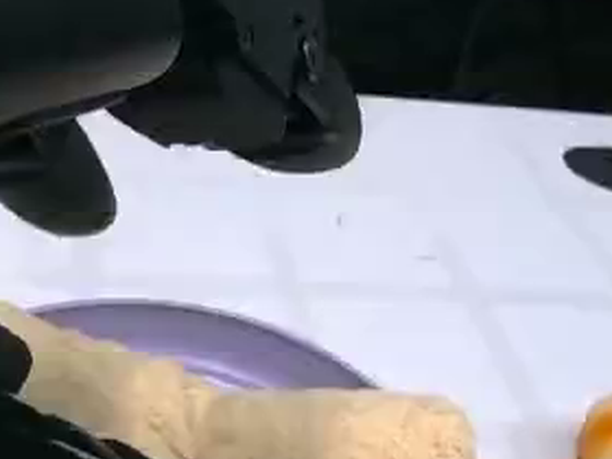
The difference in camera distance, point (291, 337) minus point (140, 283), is -5.9 centimetres.
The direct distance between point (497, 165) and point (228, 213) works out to 18.8 centimetres.
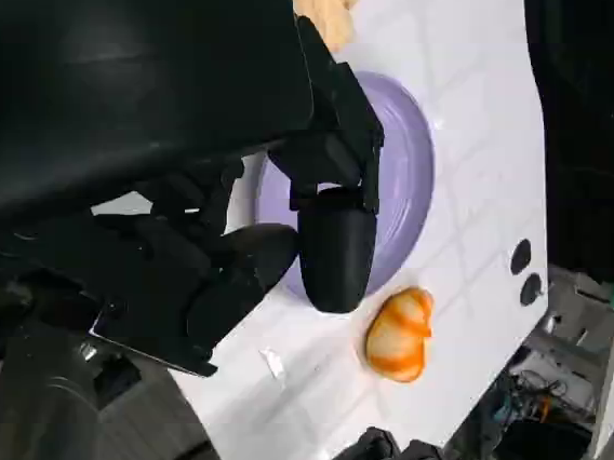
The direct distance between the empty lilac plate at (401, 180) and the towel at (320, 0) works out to 19.9 centimetres.
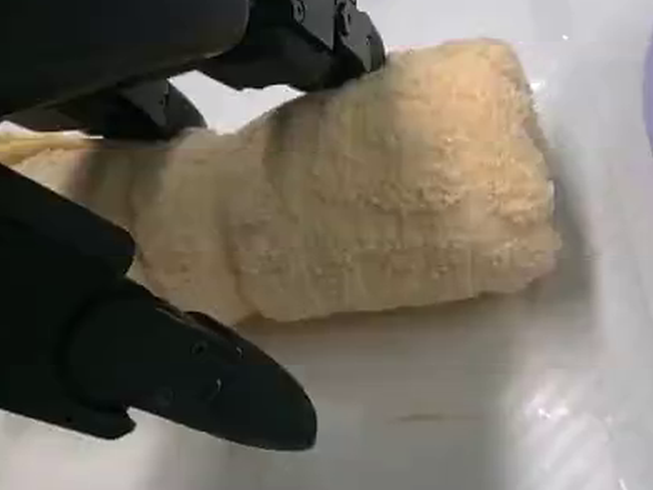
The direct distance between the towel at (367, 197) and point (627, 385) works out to 6.7 centimetres.
